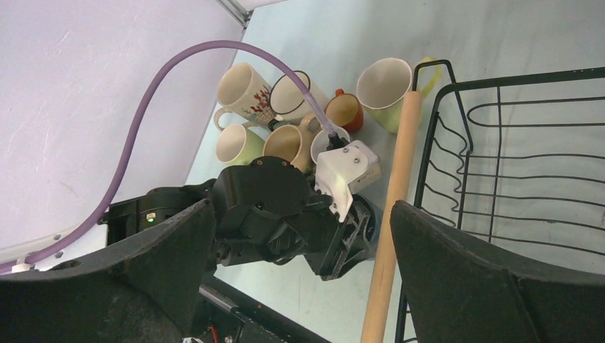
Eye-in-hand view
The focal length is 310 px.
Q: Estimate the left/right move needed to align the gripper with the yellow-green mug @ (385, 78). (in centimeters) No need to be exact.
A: Close to 12 cm right.
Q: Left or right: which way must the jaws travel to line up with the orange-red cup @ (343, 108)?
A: Right, I think.
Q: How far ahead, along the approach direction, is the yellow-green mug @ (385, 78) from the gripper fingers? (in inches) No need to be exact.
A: Roughly 13 in.
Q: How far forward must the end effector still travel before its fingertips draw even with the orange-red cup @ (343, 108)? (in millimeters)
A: That'd be 346 mm.
